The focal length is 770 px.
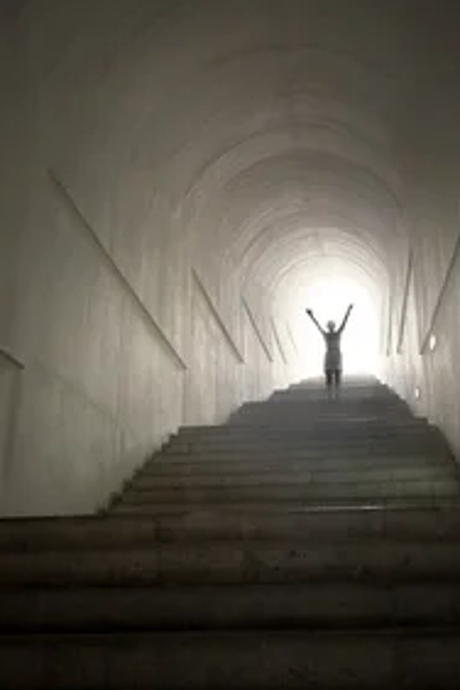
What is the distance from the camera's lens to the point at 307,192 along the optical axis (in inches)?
458

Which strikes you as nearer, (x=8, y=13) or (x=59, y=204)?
(x=8, y=13)

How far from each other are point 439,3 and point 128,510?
14.6 feet

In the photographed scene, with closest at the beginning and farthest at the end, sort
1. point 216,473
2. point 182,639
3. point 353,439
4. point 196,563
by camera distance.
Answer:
point 182,639 < point 196,563 < point 216,473 < point 353,439

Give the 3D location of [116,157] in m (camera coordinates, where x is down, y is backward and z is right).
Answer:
(-1.65, -6.77, -0.99)

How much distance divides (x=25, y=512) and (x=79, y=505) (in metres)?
0.91

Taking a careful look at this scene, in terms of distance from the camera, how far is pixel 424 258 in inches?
358

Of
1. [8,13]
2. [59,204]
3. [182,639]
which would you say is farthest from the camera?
[59,204]

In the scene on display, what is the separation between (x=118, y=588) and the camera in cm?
341

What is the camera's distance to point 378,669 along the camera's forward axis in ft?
9.06

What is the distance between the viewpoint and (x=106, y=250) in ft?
22.4

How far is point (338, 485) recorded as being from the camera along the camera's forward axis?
6049mm

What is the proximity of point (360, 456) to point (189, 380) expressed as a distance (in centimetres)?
352

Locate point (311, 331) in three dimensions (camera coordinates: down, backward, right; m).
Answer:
(-0.40, -22.56, 2.44)

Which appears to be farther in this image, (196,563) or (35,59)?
(35,59)

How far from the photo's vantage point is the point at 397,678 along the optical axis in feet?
9.00

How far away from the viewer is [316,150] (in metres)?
9.71

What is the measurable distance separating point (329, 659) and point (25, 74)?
385 centimetres

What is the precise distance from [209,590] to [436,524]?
1.34 meters

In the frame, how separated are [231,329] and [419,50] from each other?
310 inches

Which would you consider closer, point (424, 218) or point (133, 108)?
point (133, 108)

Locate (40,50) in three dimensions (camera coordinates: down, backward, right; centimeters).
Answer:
(-185, -486, -119)

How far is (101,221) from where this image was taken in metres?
6.70
